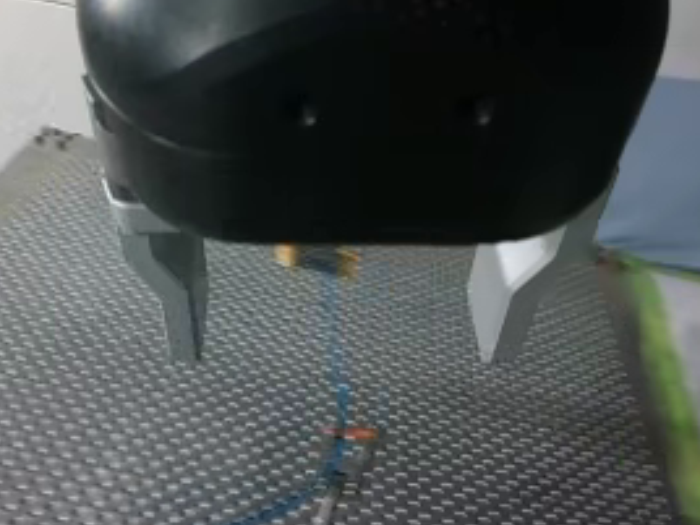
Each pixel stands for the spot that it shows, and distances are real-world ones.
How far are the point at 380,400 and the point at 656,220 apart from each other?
63.2 cm

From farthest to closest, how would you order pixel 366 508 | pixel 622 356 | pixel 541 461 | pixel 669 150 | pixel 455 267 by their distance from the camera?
1. pixel 669 150
2. pixel 455 267
3. pixel 622 356
4. pixel 541 461
5. pixel 366 508

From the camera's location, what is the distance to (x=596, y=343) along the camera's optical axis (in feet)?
3.064

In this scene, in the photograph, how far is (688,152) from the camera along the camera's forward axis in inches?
50.95

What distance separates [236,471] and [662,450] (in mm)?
427

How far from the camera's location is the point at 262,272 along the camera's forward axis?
0.905 meters

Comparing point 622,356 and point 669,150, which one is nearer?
point 622,356

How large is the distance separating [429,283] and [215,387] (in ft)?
1.099

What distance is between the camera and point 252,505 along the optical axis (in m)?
0.626

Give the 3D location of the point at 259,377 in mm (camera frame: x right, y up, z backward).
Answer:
(-87, -111, -756)

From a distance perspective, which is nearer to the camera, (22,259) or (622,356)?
(22,259)

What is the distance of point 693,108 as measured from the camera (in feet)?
4.446

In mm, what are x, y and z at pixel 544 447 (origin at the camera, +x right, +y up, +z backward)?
(184, -176, -764)

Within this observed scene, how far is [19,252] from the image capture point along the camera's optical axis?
0.839 meters

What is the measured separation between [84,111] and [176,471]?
1095mm

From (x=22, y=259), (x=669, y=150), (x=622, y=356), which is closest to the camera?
(x=22, y=259)

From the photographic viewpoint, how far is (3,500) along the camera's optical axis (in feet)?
1.886

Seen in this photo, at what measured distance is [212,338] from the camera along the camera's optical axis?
2.591 feet

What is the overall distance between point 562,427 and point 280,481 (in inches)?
11.96

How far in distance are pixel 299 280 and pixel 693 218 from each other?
638mm

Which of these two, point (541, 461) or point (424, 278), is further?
point (424, 278)

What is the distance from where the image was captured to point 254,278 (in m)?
0.895

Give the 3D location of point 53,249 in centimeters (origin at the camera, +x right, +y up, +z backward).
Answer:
(-32.7, 1.5, -85.6)
